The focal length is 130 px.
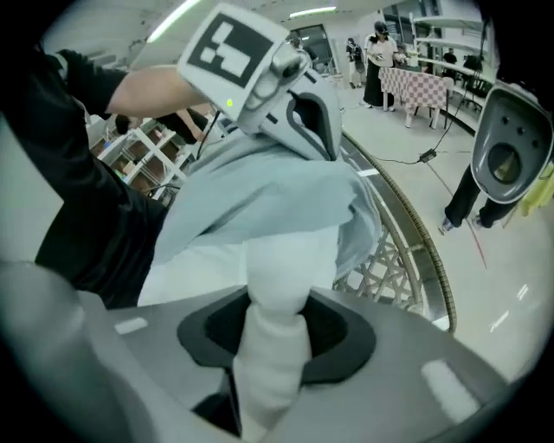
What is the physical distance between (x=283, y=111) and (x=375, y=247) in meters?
0.242

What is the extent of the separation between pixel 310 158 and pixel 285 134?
42 mm

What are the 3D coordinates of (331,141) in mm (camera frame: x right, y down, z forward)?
(68, -100, 139)

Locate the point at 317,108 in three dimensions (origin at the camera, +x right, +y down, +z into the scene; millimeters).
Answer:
(48, -133, 120)

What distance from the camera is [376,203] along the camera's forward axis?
22.5 cm

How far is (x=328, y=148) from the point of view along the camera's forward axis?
146 mm

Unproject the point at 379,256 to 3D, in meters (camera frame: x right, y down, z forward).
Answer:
(0.173, 0.057, 0.182)

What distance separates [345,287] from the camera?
0.604ft

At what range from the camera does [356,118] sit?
1.587m

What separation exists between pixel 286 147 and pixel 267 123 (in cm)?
3.9

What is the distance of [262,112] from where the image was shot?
11.4 centimetres

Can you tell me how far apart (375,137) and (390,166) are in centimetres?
61.4

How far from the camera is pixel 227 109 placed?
0.296ft

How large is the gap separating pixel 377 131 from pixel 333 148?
2.053 metres

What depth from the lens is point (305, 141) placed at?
136 millimetres

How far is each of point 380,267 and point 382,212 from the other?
107mm

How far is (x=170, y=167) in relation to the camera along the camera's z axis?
5.176 feet

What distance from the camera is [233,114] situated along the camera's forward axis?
9.4 centimetres
